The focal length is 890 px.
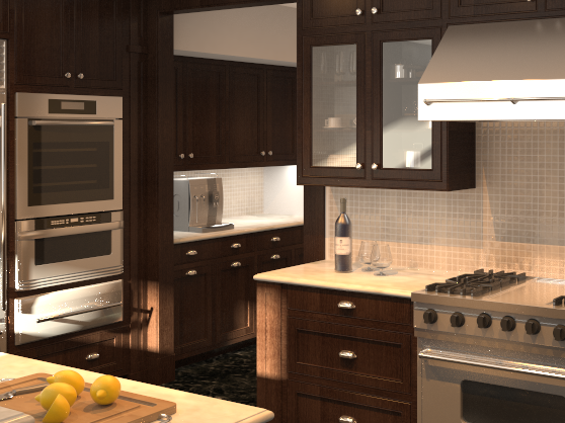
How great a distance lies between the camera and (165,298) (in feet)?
19.4

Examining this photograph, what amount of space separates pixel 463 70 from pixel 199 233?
9.79 ft

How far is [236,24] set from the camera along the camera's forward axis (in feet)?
20.9

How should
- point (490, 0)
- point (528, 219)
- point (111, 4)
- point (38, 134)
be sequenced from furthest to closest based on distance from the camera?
point (111, 4) > point (38, 134) > point (528, 219) > point (490, 0)

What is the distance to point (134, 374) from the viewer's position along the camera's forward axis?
586 cm

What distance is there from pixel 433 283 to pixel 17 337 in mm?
2460

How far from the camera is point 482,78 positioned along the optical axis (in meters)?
3.74

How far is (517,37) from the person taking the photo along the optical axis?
3832 millimetres

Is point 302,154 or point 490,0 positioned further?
point 302,154

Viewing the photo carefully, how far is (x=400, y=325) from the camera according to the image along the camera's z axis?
407 cm

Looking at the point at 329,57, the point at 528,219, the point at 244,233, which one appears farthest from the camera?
the point at 244,233

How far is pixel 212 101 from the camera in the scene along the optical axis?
6.70 metres

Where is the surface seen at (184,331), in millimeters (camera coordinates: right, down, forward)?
(-649, 799, 6212)

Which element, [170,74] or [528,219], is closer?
[528,219]

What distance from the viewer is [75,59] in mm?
5359

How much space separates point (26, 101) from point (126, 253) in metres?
1.19

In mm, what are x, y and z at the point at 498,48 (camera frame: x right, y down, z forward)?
(953, -720, 3841)

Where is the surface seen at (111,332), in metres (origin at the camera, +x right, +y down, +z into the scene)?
(-1.04, 0.73, 5.72)

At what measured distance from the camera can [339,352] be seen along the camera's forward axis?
4.30 m

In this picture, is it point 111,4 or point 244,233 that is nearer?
point 111,4

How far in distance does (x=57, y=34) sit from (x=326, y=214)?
1.88 meters

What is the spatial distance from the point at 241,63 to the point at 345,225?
9.06ft

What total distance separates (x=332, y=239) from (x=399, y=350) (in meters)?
1.06
